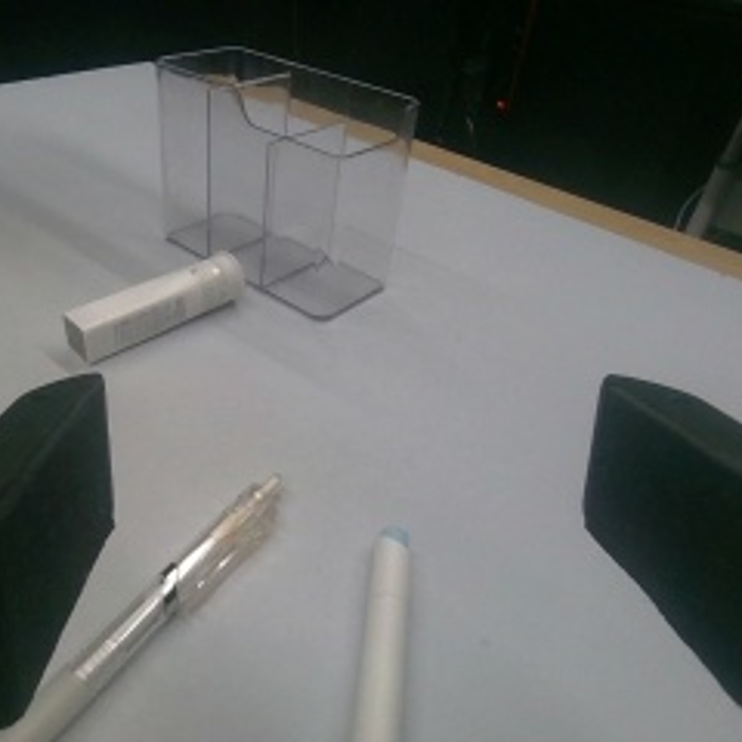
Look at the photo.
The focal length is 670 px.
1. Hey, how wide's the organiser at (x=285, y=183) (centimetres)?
13.3 cm
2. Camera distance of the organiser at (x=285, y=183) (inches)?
12.5 in
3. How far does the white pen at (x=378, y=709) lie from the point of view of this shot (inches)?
6.9 in
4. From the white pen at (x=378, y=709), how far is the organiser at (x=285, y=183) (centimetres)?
22.7 cm
